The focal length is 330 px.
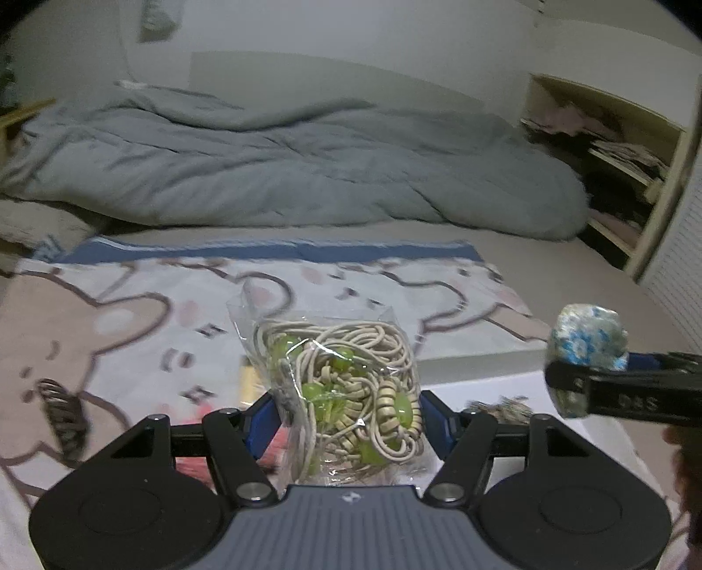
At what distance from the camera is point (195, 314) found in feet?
1.363

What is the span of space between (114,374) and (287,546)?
1.282 feet

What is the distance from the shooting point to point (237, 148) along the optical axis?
705 millimetres

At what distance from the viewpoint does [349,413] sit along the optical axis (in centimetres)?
12.4

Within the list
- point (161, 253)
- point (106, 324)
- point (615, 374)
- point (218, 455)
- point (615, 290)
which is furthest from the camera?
point (615, 290)

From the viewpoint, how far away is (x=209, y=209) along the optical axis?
60.8cm

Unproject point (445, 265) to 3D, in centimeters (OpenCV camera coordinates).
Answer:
(18.4, -10.9, 61.8)

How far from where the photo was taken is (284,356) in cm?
13.3

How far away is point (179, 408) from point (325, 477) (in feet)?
0.859

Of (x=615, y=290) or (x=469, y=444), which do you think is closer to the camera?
(x=469, y=444)

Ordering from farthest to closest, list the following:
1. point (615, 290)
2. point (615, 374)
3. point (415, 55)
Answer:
point (415, 55) > point (615, 290) > point (615, 374)

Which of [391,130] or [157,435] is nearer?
[157,435]

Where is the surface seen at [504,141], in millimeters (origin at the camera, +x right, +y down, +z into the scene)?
(586, -685, 1016)

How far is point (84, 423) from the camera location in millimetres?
239

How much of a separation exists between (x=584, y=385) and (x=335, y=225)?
2.122 feet

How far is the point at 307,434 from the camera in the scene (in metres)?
0.119

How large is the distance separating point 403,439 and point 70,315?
508 mm

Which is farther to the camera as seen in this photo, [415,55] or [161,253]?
[415,55]

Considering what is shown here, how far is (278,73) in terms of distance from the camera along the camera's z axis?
862 millimetres

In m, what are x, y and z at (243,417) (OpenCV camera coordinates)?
(-0.037, 0.034, 0.106)

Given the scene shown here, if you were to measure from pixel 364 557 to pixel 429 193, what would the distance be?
0.844 meters

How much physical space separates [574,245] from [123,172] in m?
1.346

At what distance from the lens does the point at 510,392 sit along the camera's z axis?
404 millimetres
